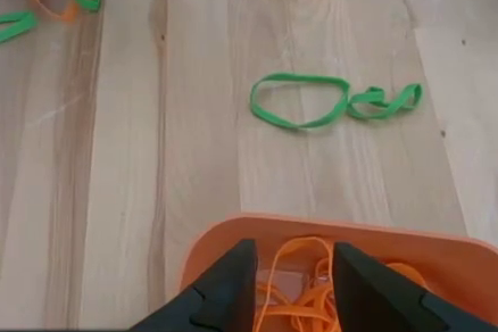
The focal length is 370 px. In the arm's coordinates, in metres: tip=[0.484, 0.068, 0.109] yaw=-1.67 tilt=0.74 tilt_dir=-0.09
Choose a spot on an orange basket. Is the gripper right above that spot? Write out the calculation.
Orange basket: at (470, 273)
Going straight down, the gripper lands at: (285, 292)
Gap right in the picture ≈ 0.089 m
Gap up in the picture ≈ 0.006 m
Picture right, in the arm's axes = (cos(yaw), sin(yaw)) = (cos(-1.67), sin(-1.67)) = (-0.099, -0.995)
Picture up, in the arm's axes = (-sin(yaw), cos(yaw)) = (0.995, -0.099)
Move = gap right × picture right + gap up × picture up = 0.089 × (-0.099, -0.995) + 0.006 × (0.995, -0.099) = (-0.003, -0.089) m
New position = tip + move = (0.484, 0.068) + (-0.003, -0.089) = (0.481, -0.021) m
Length of the move = √((-0.003)² + (-0.089)²) = 0.089 m
Lined up (within 0.02 m)? 0.089 ≥ 0.02, so no
